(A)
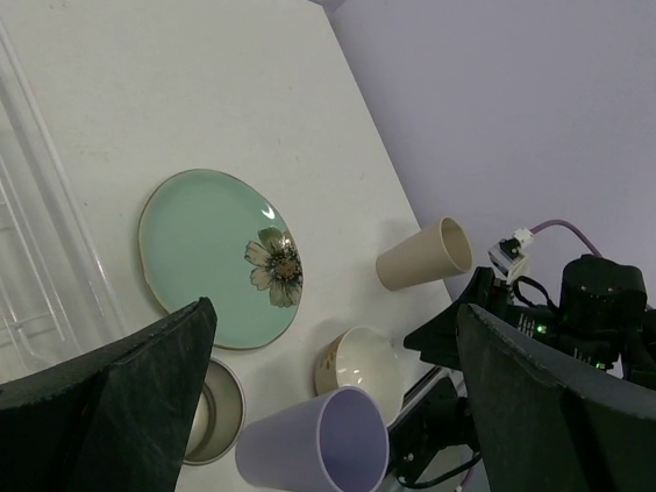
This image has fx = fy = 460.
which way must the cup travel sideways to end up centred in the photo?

Left.

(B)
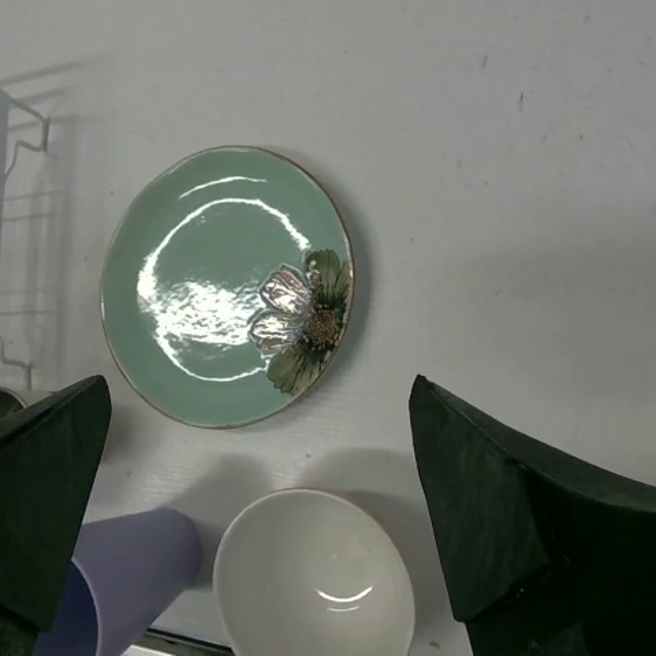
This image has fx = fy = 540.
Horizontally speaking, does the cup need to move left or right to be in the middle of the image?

Right.

